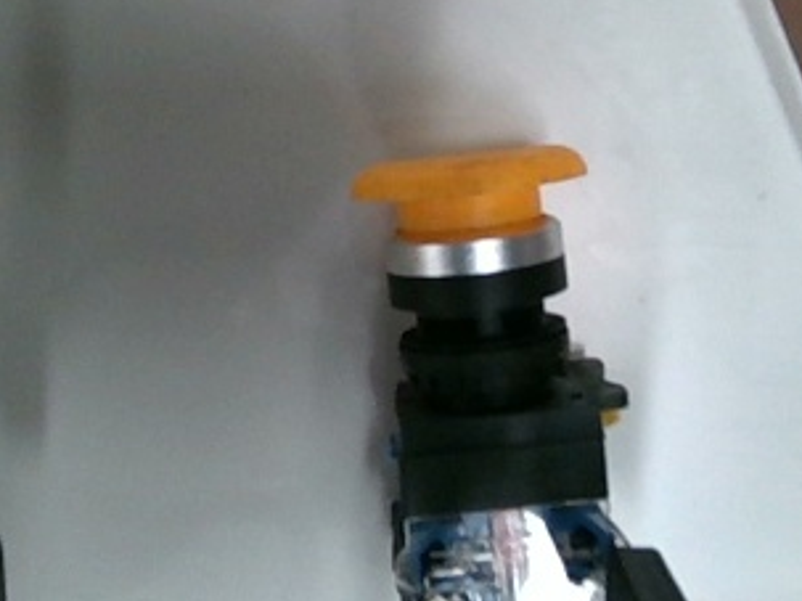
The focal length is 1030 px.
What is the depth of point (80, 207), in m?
0.19
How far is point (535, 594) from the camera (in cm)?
16.2
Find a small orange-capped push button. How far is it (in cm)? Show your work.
Pixel: (456, 194)
Opposite edges: (467, 155), (475, 236)
Apparent size = √((475 - 467)² + (236 - 155)²) = 81 px
Physical size ≈ 1.3 cm
Distance from the camera = focal length · physical size / apparent size = 1030 · 1.3 / 81 = 16.5 cm
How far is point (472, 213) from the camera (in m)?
0.16
